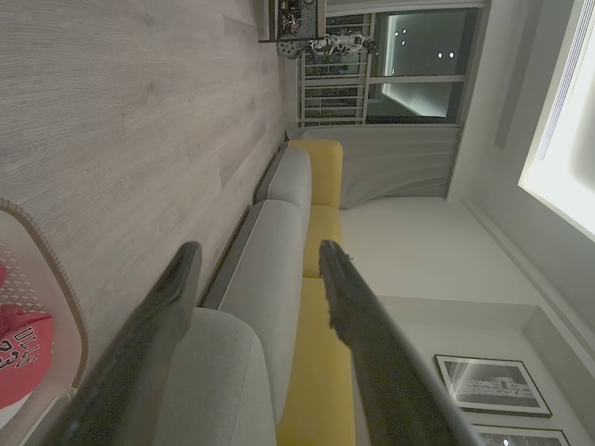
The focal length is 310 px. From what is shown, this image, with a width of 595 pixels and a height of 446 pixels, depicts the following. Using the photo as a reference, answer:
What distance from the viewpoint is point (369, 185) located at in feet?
13.12

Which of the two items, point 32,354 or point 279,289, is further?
point 279,289

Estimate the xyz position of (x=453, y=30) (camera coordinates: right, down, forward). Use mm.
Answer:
(1813, -2253, 3556)

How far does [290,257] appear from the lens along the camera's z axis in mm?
1503

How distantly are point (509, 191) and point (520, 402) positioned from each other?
7.170 ft

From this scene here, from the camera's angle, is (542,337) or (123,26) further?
(542,337)

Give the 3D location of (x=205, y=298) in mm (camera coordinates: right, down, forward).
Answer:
(-378, 310, 1221)

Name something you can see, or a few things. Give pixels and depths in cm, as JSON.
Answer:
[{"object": "yellow backrest", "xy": [323, 167], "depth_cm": 315.8}, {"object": "basket", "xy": [60, 279], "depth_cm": 36.4}]

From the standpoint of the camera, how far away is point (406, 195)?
13.613 ft

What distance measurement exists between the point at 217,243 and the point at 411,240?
8.218ft

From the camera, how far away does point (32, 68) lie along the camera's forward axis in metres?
0.44

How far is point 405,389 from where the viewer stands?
66 millimetres

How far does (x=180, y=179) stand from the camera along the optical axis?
3.298 ft

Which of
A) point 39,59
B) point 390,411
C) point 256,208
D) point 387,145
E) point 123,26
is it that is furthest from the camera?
point 387,145

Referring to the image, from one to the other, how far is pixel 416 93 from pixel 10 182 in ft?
13.98

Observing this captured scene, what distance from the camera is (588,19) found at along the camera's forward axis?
2.47 m

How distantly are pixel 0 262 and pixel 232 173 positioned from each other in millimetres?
1320

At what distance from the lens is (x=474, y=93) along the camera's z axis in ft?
11.82
